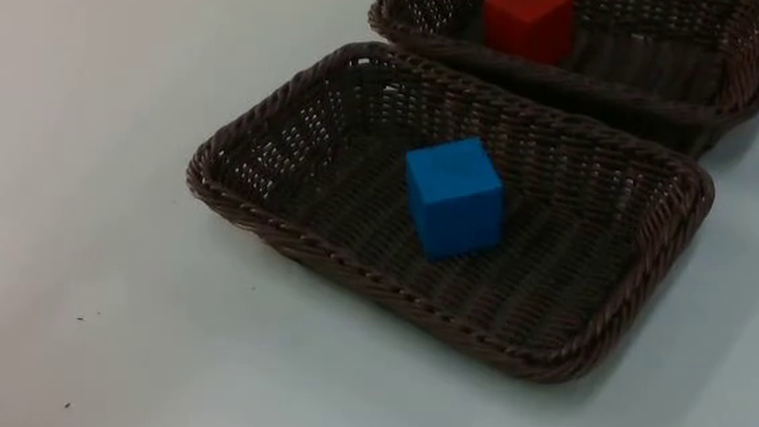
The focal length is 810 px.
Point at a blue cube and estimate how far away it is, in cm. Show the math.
Pixel: (455, 198)
Edges: (444, 143), (468, 252)
Apparent span = √((468 − 444)² + (252 − 143)²) = 112 px
Real span ≈ 7.0 cm
Depth = focal length × real span ÷ apparent span = 810 × 7.0 ÷ 112 = 50.6 cm
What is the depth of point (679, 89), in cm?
62.2
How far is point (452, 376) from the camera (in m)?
0.48
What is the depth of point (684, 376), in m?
0.47
